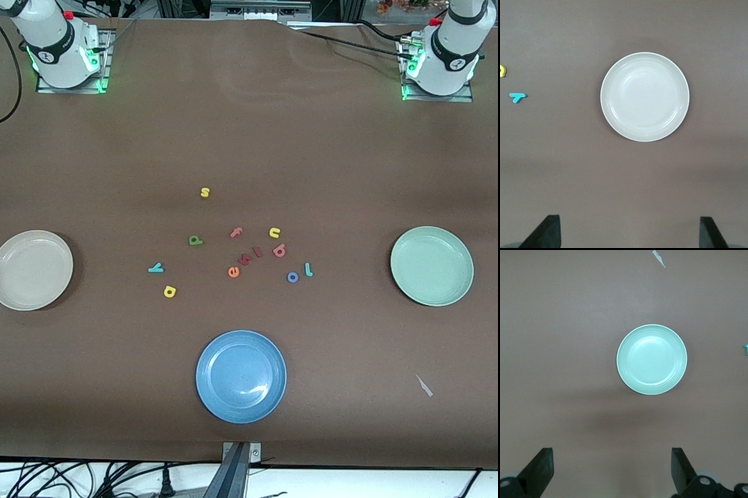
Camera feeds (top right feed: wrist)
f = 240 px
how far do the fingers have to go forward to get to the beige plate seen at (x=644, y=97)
To be level with the beige plate seen at (x=644, y=97), the gripper must still advance 15.6 inches.
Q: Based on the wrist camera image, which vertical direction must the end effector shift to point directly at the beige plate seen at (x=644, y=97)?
In image space, the end effector points at the beige plate seen at (x=644, y=97) after moving up.
